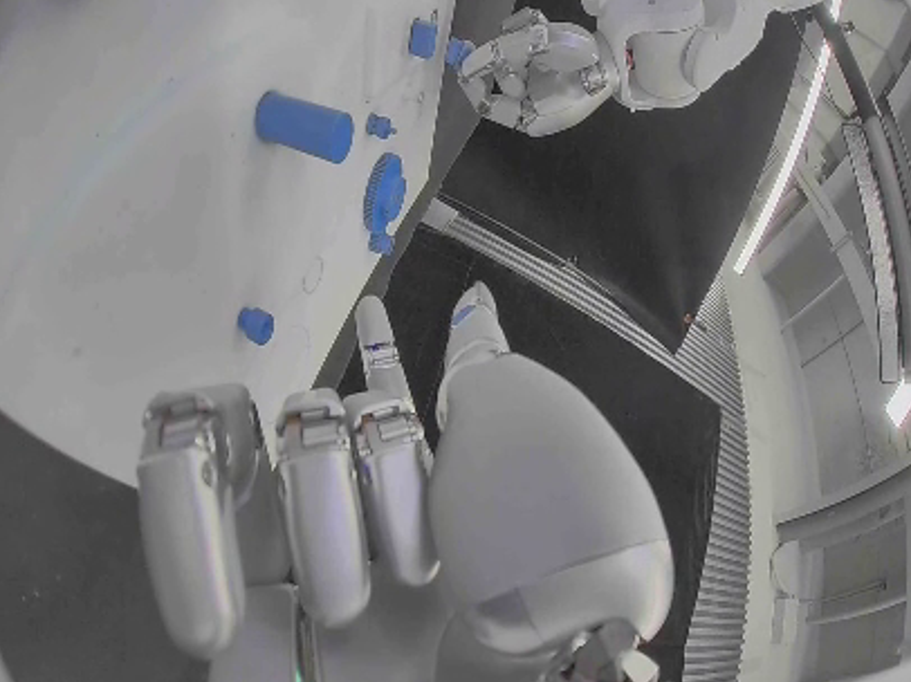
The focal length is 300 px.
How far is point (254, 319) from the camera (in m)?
0.120
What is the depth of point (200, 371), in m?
0.103
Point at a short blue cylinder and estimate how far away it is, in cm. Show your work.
Location: (317, 131)
Edge pixels: (295, 150), (311, 103)
Apparent size = √((311 − 295)² + (150 − 103)²) = 50 px
Real size ≈ 1.5 cm
Depth = focal length × real size / apparent size = 300 × 1.5 / 50 = 9.0 cm
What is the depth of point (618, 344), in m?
1.030
